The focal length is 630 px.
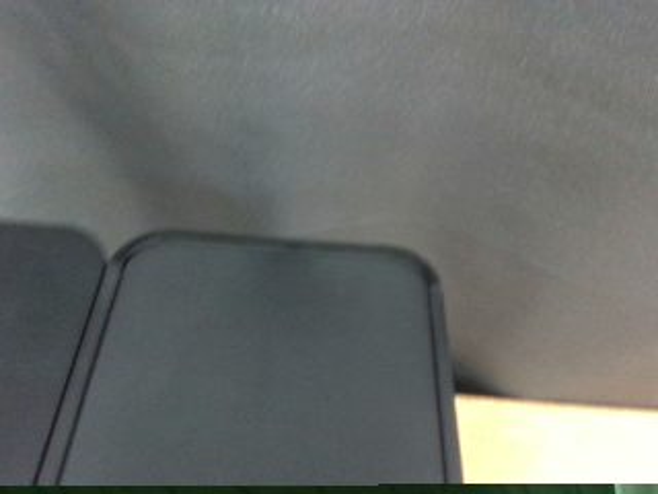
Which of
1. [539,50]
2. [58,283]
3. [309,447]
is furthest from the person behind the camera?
[539,50]

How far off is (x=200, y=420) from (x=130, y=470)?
2.3 centimetres

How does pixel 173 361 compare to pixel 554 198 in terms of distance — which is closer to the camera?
pixel 173 361

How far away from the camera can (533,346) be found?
0.47 meters

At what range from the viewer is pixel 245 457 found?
0.18m

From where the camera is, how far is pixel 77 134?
349 mm

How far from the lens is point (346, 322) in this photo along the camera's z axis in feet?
0.71

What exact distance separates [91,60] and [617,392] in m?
0.45

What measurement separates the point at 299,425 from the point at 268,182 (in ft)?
0.61

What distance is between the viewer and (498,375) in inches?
20.48

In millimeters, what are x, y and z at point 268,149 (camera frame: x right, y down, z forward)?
(-37, -51, 328)

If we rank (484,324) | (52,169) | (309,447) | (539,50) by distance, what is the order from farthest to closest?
(484,324), (52,169), (539,50), (309,447)

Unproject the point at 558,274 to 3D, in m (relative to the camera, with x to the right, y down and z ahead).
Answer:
(0.135, 0.017, 0.390)

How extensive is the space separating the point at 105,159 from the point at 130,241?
148mm

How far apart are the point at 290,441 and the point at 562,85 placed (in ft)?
0.65

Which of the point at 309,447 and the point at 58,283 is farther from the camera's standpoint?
the point at 58,283

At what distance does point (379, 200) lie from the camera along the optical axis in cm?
37.1

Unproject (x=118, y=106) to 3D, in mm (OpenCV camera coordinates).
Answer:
(-112, -71, 321)

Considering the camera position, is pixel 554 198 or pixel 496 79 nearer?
pixel 496 79

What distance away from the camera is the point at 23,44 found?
30.6 cm

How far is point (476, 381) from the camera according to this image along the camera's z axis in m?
0.54

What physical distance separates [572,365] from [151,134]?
34.5 centimetres

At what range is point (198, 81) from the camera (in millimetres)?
294
